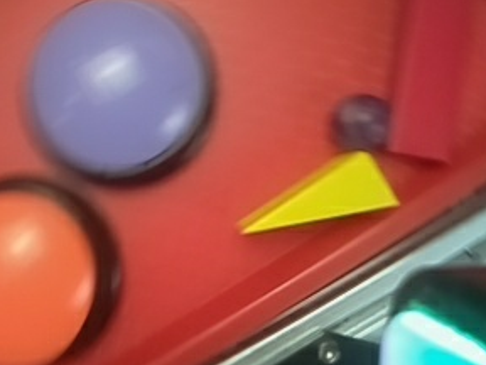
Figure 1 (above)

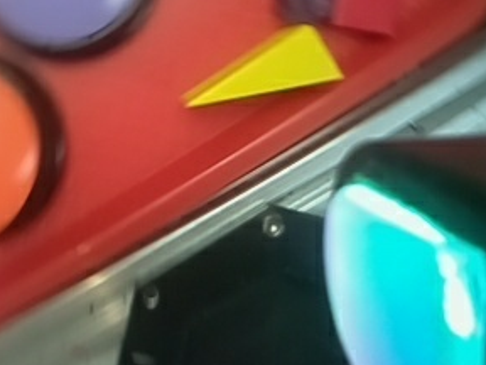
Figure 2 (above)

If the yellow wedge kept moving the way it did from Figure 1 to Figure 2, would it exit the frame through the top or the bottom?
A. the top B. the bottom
A
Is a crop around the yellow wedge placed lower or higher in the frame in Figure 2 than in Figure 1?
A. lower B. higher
B
